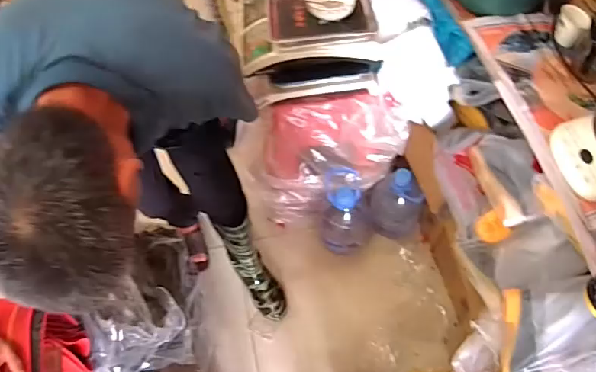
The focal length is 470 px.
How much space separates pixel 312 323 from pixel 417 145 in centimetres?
62.5

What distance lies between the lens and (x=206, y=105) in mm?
609

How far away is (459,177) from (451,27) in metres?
0.389

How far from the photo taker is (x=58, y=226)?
36.5 cm

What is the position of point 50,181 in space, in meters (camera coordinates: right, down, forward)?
(-0.212, -0.006, 0.364)

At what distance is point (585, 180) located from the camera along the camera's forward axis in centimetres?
75.6

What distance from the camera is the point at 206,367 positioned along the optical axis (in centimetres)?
128.2

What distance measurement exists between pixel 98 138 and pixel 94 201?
0.070 m

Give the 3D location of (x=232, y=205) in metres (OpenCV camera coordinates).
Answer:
(-0.162, 0.047, 1.153)

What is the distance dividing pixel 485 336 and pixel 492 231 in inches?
9.51

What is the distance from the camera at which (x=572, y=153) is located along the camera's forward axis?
0.767 metres

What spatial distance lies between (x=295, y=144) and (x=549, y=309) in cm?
76.0

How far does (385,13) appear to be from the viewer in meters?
1.081

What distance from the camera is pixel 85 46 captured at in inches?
18.93

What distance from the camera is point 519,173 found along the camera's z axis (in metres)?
0.965

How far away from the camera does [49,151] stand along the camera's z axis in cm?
37.4

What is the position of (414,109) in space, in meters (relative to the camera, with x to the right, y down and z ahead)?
(0.306, -0.202, 1.198)
